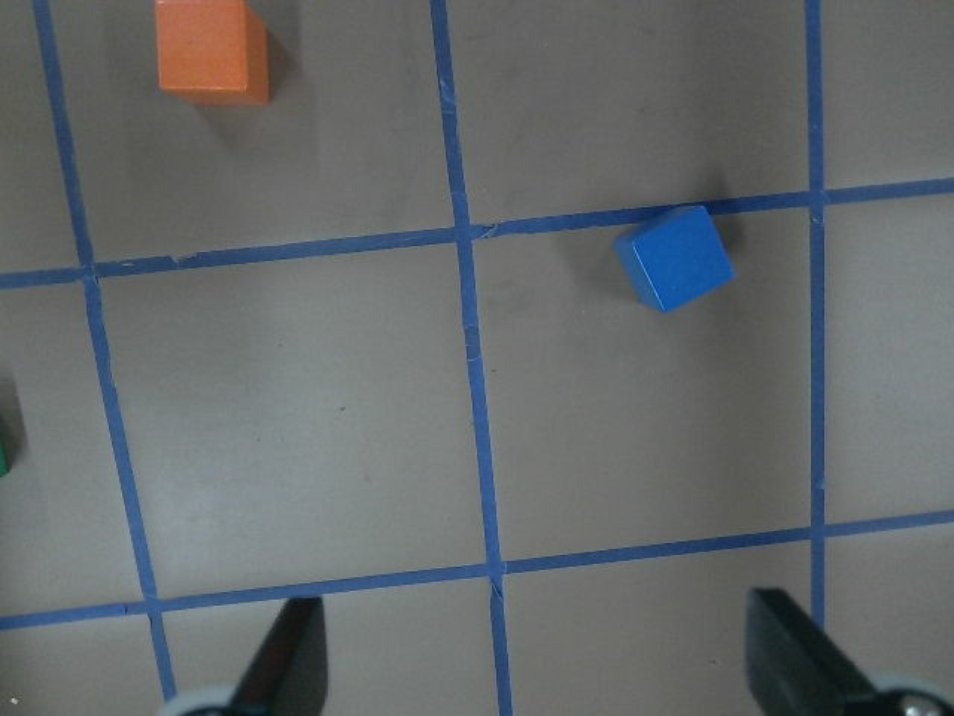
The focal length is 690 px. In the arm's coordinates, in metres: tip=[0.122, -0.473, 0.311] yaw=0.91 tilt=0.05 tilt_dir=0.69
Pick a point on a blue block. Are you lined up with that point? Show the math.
Blue block: at (674, 257)
Going straight down, the gripper lands at: (479, 391)
Gap right in the picture ≈ 0.116 m
Gap up in the picture ≈ 0.087 m
Picture right, in the arm's axes = (cos(yaw), sin(yaw)) = (cos(0.91), sin(0.91)) = (0.614, 0.790)
Picture up, in the arm's axes = (-sin(yaw), cos(yaw)) = (-0.790, 0.614)
Move = gap right * picture right + gap up * picture up = 0.116 * (0.614, 0.790) + 0.087 * (-0.790, 0.614) = (0.002, 0.145) m
Goal = tip + move = (0.122, -0.473) + (0.002, 0.145) = (0.124, -0.328) m
Distance to move = sqrt(0.002^2 + 0.145^2) = 0.145 m
Lined up (within 0.02 m)? 0.145 >= 0.02, so no
